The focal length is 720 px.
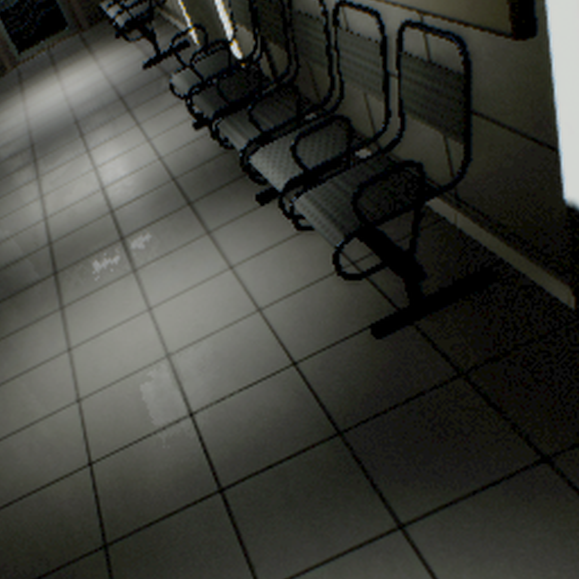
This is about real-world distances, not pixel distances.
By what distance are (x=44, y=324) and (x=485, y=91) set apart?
267cm

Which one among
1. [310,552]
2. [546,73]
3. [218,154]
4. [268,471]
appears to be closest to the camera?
[310,552]

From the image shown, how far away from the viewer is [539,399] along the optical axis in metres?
2.62

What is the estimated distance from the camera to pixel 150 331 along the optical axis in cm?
375

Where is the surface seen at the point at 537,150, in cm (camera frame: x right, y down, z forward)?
(81, -44, 274)

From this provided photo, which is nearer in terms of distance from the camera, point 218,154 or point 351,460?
point 351,460

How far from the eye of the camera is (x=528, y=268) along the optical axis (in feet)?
10.3

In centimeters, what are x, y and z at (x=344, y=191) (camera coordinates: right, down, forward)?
(21, -39, 326)

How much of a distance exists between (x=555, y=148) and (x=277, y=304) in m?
1.42

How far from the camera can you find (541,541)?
2174 millimetres

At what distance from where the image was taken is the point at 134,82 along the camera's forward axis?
299 inches

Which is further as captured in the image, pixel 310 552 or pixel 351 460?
pixel 351 460

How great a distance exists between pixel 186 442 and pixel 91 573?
68 cm

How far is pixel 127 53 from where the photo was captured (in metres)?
8.67

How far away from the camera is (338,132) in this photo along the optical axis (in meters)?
3.76

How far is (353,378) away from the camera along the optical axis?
2.98m

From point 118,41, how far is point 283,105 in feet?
19.0

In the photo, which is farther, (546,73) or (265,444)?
(265,444)

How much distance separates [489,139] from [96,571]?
2213 millimetres

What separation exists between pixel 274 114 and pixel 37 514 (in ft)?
8.31

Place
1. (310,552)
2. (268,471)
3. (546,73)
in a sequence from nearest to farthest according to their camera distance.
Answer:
(310,552) → (546,73) → (268,471)

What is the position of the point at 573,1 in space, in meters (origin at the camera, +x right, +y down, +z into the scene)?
(0.71, -0.73, 2.19)

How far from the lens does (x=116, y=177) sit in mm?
5683
